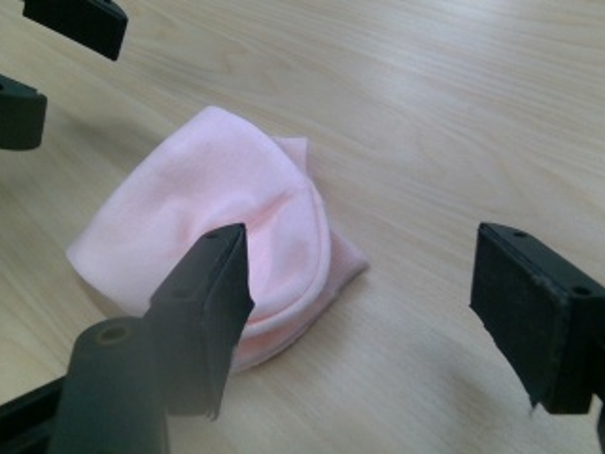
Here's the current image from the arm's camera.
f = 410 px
### Has the cloth at column 210, row 199 got more than 6 cm of space between it and the camera? Write 1 for yes and 0 for no.
1

### Estimate depth: the spot at column 55, row 277. Tell me briefly.
Approximately 17.5 cm.

### Compared with the spot at column 345, row 144, is the spot at column 411, row 432 farther from the camera? Write 1 for yes and 0 for no.
0

### Give the 3D distance separating the spot at column 120, row 25 and the cloth at column 210, row 199. Tell me briefly.
Around 9.9 cm.

